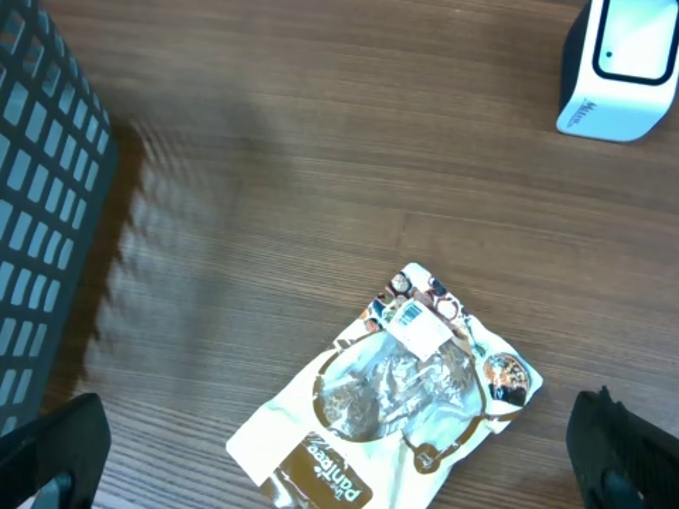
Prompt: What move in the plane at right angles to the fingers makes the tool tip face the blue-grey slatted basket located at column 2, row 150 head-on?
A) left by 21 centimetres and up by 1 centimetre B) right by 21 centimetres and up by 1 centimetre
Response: A

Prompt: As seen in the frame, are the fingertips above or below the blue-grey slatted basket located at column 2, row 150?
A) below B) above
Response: A

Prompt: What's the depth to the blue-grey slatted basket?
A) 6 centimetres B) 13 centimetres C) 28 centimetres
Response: C

